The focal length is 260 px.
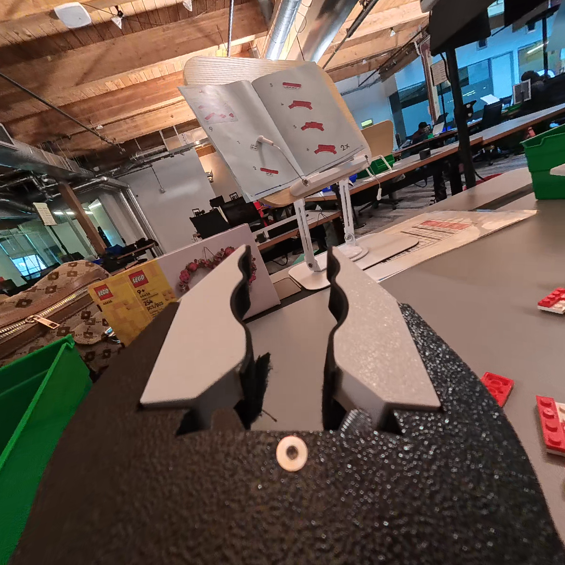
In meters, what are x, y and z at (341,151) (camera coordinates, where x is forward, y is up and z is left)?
(0.423, 0.221, -0.100)

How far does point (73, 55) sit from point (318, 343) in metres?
5.069

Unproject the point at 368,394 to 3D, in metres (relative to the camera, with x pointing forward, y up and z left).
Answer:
(0.065, -0.028, -0.022)

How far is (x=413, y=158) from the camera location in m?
2.171

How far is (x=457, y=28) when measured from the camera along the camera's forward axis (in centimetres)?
44.9

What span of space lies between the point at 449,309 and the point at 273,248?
5.142 feet

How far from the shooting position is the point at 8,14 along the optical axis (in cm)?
224.5

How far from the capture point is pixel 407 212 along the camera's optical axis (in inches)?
146.08

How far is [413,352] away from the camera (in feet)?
0.246

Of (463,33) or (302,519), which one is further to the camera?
(463,33)

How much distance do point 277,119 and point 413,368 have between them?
429 millimetres

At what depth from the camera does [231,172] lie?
1.095 ft

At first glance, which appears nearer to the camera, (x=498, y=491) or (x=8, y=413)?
(x=498, y=491)

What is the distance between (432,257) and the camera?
383mm

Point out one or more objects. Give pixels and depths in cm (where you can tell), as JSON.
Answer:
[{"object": "patterned bag", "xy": [32, 309], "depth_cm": 37.5}, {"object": "small red plate", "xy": [498, 388]}, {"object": "open instruction booklet", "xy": [274, 133], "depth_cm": 39.0}]

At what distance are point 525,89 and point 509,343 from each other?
6.073 metres

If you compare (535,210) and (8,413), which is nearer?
(8,413)

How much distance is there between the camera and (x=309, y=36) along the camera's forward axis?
3570mm
